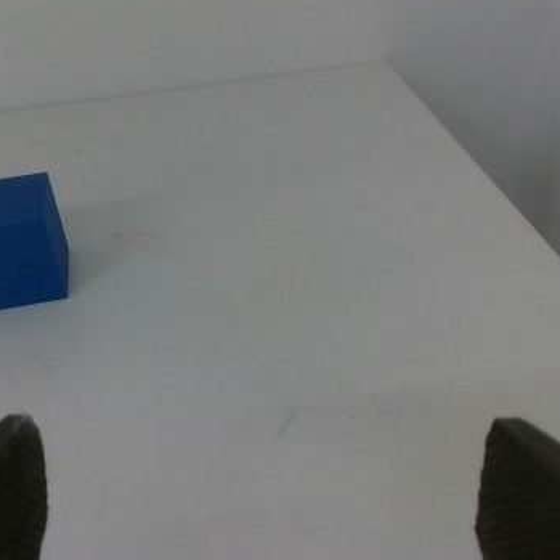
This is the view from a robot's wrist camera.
Q1. What's the approach-axis offset to the blue cube from the fingertips? Reply in plain English.
A1. 24.3cm forward.

Q2. Side of the blue cube with respect to the end effector: left or right? Reply in plain English.
A2. Going by the photo, left.

